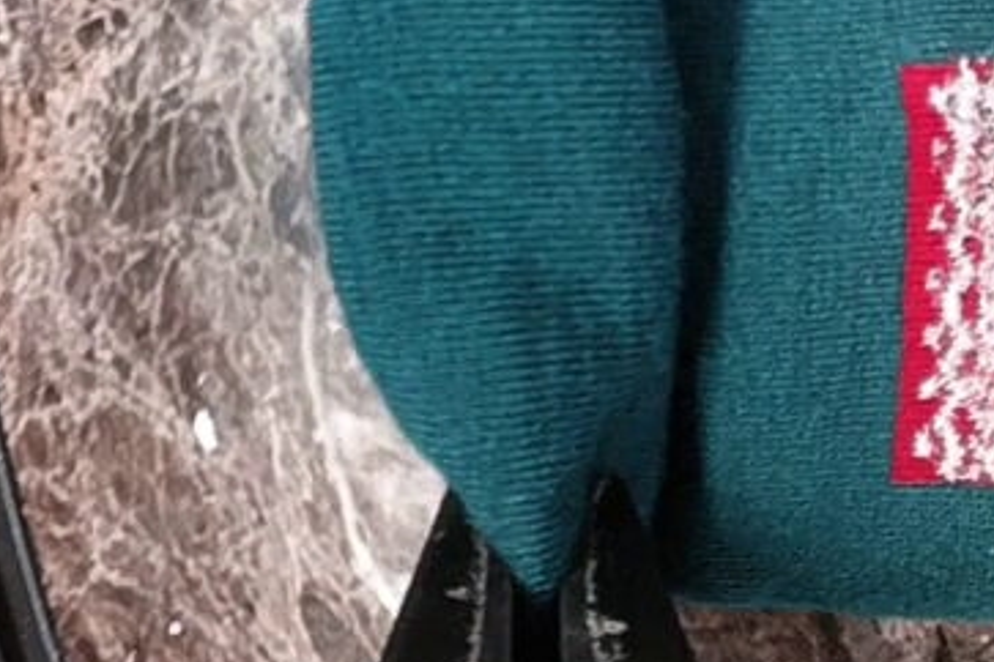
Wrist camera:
Distance from the end of the fingers to the dark teal-green fabric sock, please.
A. 2 centimeters
B. 4 centimeters
B
